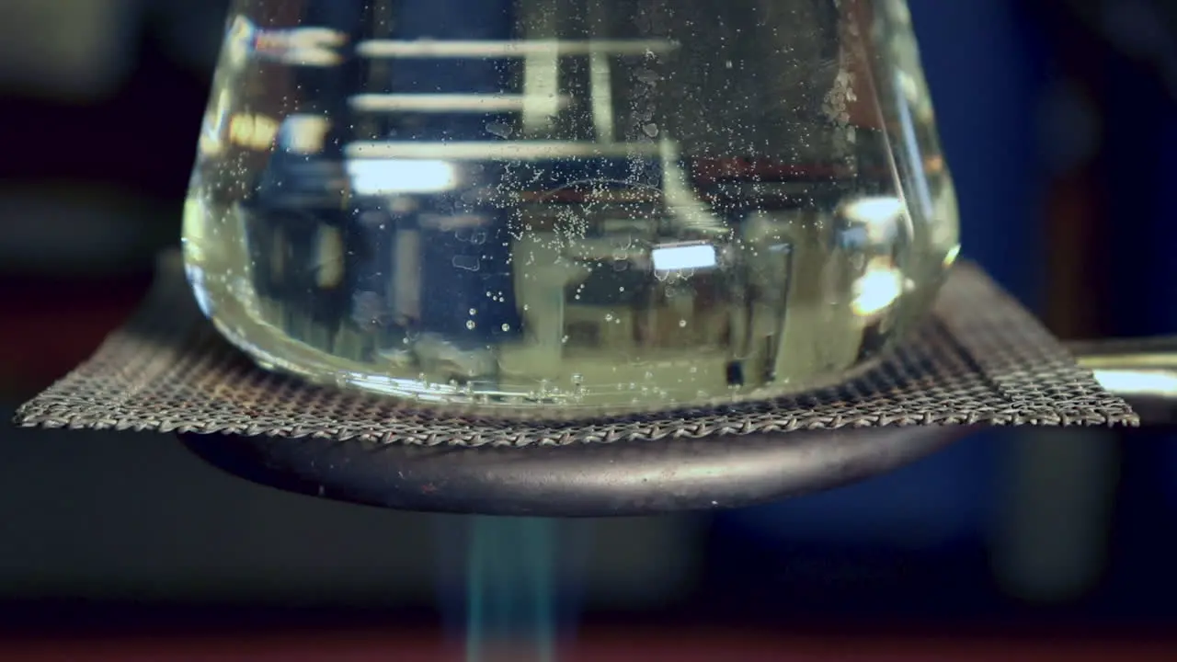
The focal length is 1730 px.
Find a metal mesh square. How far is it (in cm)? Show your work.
Position in the image: (247, 396)
Edges: (25, 405), (1113, 396)
Size in the image = √((1113 - 25)² + (405 - 396)²) = 1088 px
True size ≈ 12.2 cm
Depth = focal length · true size / size in the image = 1730 · 12.2 / 1088 = 19.4 cm
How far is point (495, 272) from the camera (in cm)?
18.1
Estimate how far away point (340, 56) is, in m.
0.19
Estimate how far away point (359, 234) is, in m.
0.19
